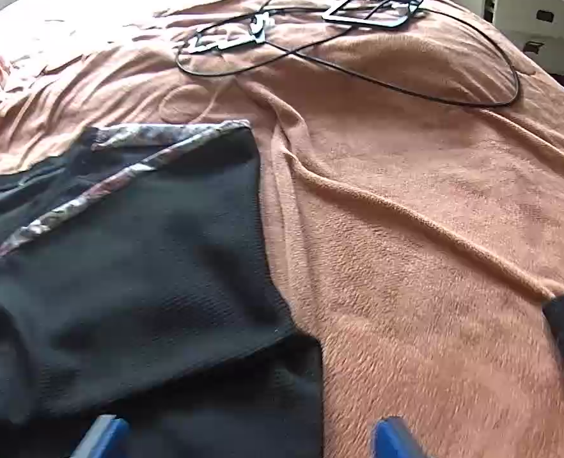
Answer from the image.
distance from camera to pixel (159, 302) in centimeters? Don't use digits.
Twenty-five centimetres.
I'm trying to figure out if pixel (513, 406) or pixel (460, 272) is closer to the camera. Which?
Pixel (513, 406).
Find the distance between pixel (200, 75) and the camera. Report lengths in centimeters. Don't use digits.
Forty-one centimetres.
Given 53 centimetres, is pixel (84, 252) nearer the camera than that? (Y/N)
Y.
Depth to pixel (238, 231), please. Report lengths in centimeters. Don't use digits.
Twenty-eight centimetres.
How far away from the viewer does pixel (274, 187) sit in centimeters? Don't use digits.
Thirty-two centimetres.
